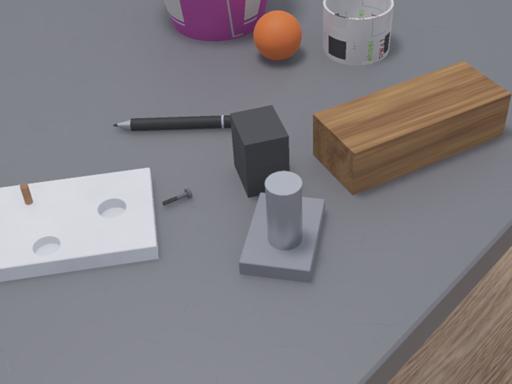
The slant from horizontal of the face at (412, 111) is 0 deg.
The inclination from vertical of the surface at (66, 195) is 90 deg.
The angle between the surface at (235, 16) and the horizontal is 78 deg.
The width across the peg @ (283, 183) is 2 cm.
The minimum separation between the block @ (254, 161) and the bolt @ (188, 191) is 4 cm.
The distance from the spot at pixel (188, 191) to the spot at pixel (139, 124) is 9 cm.
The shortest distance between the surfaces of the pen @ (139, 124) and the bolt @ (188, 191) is 7 cm.
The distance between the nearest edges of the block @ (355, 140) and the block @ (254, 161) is 3 cm.
